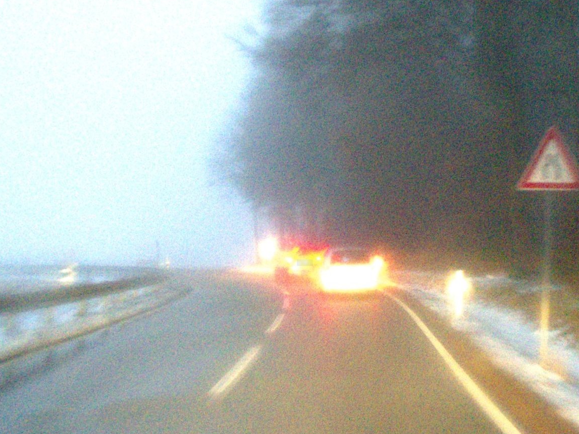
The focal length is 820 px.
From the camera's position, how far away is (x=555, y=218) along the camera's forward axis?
70.1 ft

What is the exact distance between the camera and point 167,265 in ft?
105

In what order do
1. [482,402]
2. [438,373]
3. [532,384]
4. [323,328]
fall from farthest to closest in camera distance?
[323,328]
[438,373]
[532,384]
[482,402]

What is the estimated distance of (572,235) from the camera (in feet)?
68.3

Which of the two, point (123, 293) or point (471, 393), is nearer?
point (471, 393)

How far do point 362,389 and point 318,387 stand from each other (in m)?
0.49

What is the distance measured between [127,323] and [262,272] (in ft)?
122

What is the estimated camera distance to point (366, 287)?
72.9 ft

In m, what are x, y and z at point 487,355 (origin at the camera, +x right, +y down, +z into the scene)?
(2.59, 1.72, 10.46)

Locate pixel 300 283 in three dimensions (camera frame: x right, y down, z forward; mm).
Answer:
(454, 2669, 34318)

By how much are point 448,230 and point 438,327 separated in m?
24.1

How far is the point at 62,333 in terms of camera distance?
14.1m

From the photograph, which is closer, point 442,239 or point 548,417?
point 548,417

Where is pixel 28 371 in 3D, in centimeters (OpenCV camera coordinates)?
(-320, 181, 1027)

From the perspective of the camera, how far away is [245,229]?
54.2m

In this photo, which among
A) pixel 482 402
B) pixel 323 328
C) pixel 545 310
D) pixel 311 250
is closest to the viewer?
pixel 482 402

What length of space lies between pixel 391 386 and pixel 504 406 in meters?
1.53

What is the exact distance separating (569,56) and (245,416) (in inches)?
762

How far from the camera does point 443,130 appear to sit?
4351cm

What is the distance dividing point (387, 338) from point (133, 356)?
163 inches

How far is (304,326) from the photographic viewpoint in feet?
51.2

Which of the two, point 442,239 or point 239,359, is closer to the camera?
point 239,359

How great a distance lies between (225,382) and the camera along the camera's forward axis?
916 centimetres
